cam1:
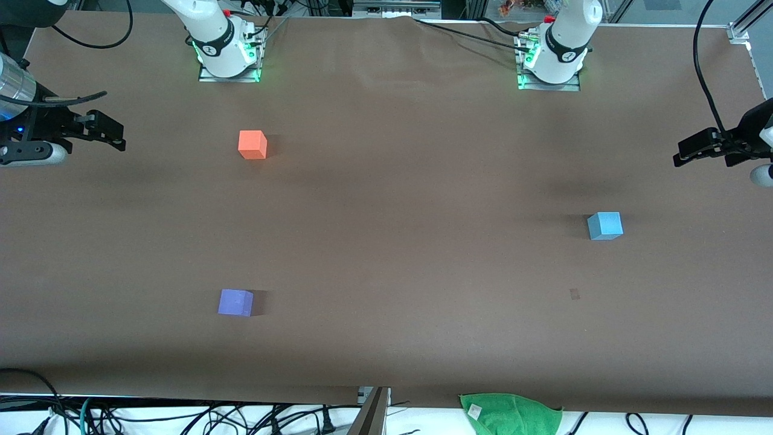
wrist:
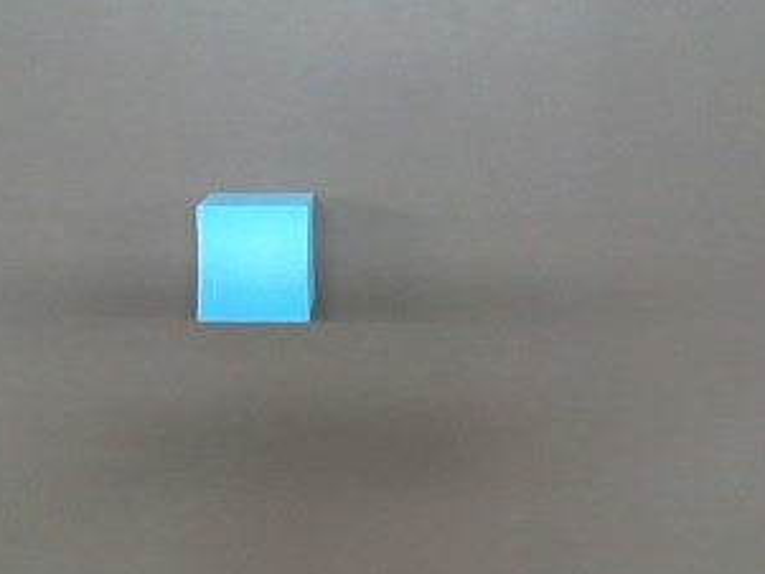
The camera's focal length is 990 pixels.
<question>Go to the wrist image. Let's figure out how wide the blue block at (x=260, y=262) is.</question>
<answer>6.0 centimetres</answer>
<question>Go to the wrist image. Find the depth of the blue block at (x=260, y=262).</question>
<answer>50.3 centimetres</answer>
